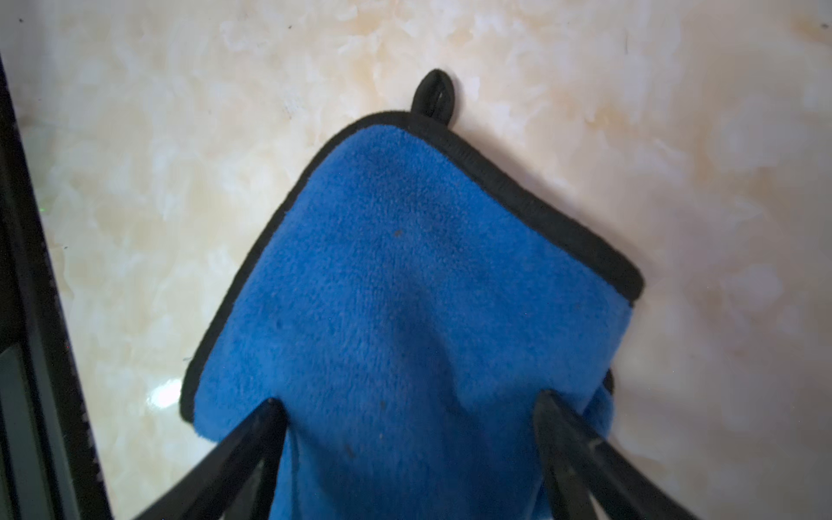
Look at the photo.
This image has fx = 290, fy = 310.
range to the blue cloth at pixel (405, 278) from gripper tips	1.7 inches.
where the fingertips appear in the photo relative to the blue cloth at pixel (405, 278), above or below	Below.
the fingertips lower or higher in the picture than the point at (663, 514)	Higher.
